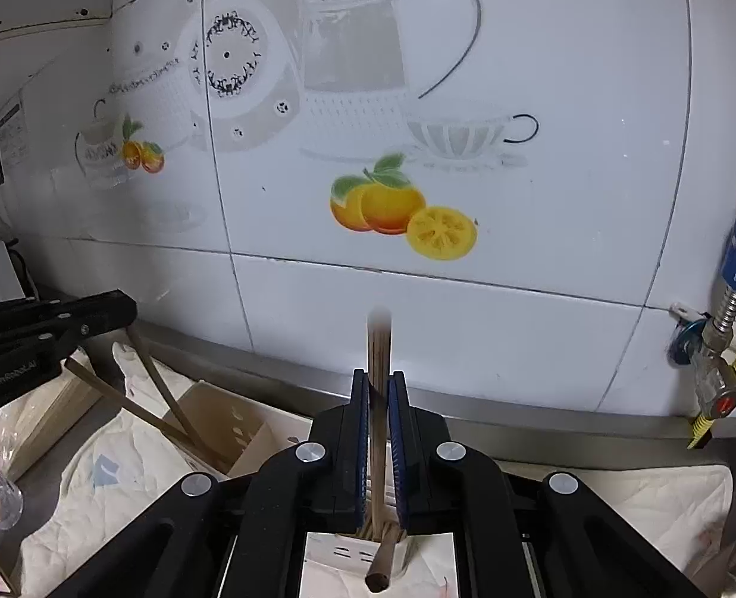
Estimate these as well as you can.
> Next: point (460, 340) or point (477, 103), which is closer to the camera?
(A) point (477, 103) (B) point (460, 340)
A
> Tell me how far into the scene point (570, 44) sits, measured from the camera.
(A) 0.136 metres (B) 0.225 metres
A
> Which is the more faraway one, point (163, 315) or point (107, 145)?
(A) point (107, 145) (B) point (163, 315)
B
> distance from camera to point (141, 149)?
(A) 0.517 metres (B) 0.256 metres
B
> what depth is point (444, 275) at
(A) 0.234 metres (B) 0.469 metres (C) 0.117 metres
A
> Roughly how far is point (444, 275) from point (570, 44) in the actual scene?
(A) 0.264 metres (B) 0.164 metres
B
